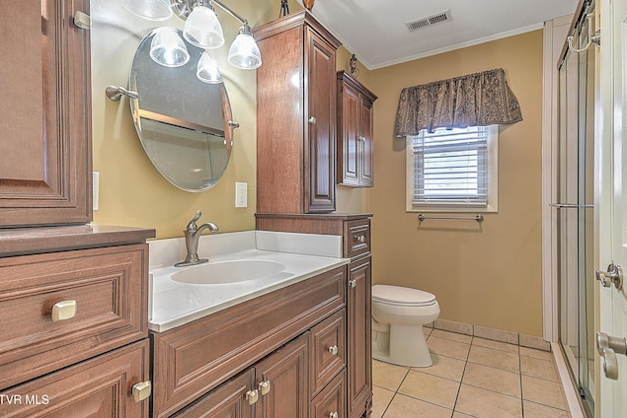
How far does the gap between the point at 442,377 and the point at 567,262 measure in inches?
43.2

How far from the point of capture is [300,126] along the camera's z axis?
5.20 feet

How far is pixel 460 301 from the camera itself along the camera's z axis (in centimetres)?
268

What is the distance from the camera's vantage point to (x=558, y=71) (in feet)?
7.39

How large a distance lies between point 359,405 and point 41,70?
1.76 meters

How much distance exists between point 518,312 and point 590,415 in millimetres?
1076

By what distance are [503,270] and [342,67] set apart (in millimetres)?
2136

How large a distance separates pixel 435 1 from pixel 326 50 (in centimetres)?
97

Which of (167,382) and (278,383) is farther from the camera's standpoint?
(278,383)

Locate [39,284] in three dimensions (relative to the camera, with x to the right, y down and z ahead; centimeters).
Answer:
(-44, 12, 50)

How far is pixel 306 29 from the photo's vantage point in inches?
62.4

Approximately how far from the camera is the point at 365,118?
2.50m

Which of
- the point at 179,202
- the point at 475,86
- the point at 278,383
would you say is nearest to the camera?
the point at 278,383

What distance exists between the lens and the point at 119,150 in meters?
1.12

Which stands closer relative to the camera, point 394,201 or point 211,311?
point 211,311

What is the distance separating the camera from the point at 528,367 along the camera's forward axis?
216cm

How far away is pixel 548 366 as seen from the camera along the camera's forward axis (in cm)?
218

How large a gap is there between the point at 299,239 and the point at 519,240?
1945 millimetres

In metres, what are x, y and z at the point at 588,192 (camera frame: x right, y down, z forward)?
(1.28, -0.08, 1.44)

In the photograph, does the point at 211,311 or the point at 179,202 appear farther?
the point at 179,202

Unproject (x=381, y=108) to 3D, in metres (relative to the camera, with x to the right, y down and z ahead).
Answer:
(0.66, -0.98, 3.02)

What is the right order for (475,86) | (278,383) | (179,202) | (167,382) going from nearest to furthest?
(167,382) < (278,383) < (179,202) < (475,86)

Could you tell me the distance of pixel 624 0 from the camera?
0.82m
